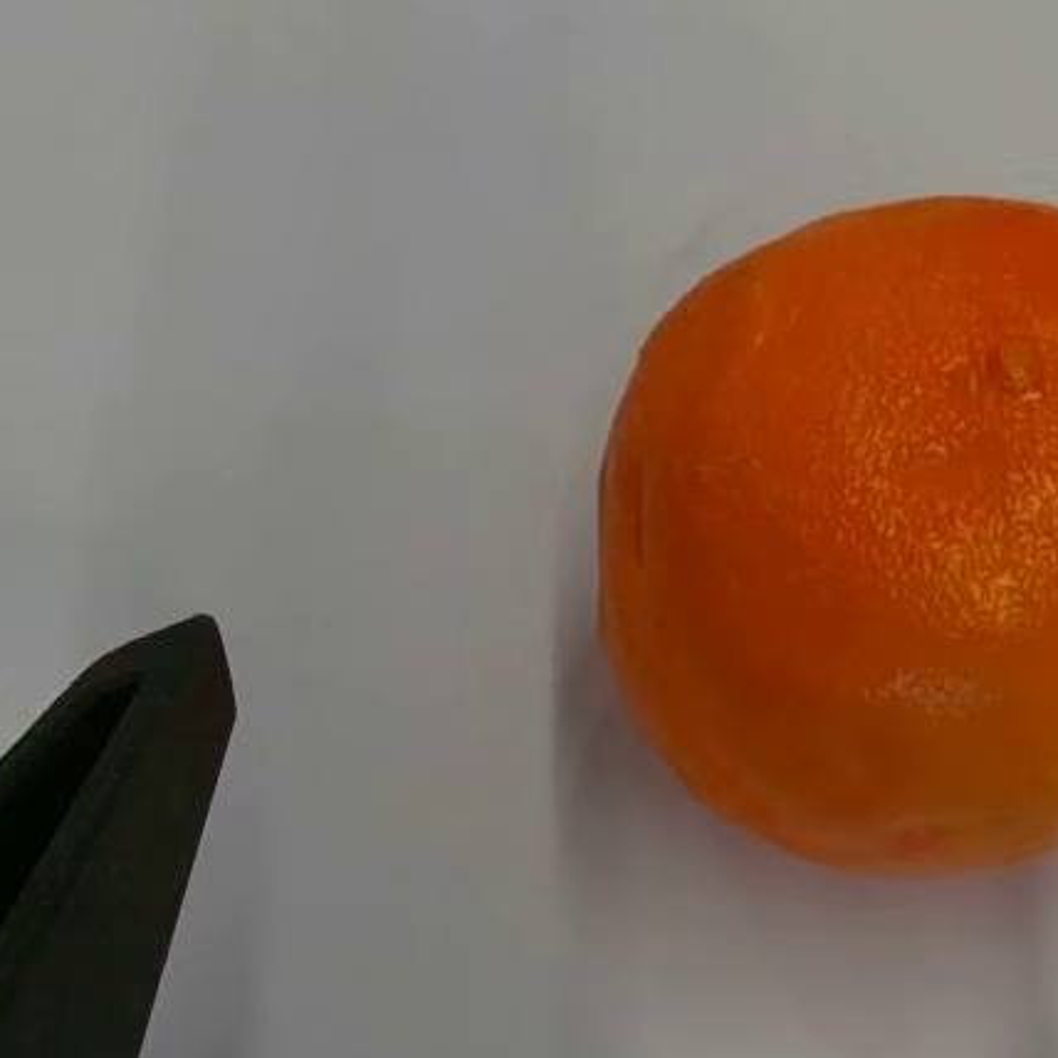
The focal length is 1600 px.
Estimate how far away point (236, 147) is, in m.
0.260
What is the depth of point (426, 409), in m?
0.241
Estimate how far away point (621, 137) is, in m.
0.264
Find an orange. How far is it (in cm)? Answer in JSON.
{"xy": [935, 545], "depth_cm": 15.6}
